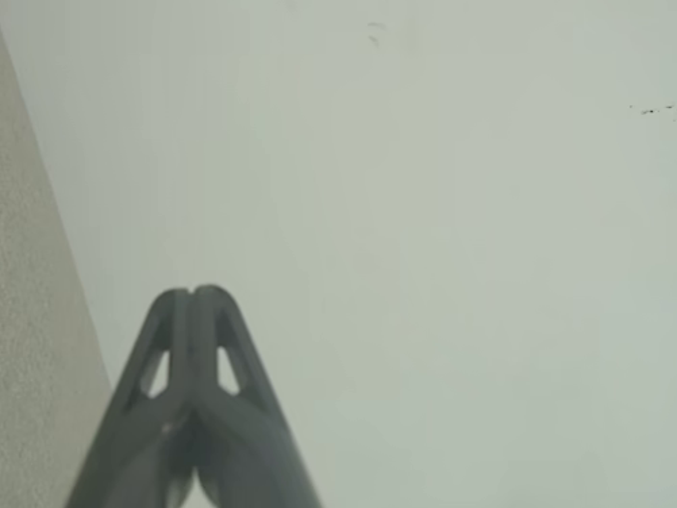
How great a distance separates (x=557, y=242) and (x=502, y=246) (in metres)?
0.053

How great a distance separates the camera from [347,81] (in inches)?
21.77

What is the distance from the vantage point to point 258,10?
0.513 m

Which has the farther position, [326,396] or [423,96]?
[326,396]

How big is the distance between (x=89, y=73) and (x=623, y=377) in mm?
632

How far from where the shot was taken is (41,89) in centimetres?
52.6

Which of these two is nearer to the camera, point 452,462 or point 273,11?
point 273,11

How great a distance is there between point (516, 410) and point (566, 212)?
261mm

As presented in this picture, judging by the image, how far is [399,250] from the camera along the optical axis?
2.127ft

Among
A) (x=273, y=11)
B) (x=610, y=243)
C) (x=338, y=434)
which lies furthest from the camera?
(x=338, y=434)

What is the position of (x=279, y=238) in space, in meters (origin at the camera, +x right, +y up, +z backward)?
(-0.057, 0.015, -0.628)

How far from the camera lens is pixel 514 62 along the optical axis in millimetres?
560

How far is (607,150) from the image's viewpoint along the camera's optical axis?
0.610 metres

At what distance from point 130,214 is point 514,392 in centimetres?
46.4

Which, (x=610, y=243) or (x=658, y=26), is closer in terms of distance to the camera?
(x=658, y=26)

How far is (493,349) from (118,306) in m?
0.393

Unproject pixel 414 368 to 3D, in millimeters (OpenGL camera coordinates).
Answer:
(79, -122, -737)

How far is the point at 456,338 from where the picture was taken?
28.26 inches

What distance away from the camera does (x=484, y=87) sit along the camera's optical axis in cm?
56.9

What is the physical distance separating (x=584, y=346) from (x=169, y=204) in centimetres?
45.7

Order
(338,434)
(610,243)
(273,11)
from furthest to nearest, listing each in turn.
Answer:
(338,434), (610,243), (273,11)

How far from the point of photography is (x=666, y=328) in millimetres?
737

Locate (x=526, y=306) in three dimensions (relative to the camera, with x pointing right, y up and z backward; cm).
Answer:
(18.1, -5.1, -69.4)
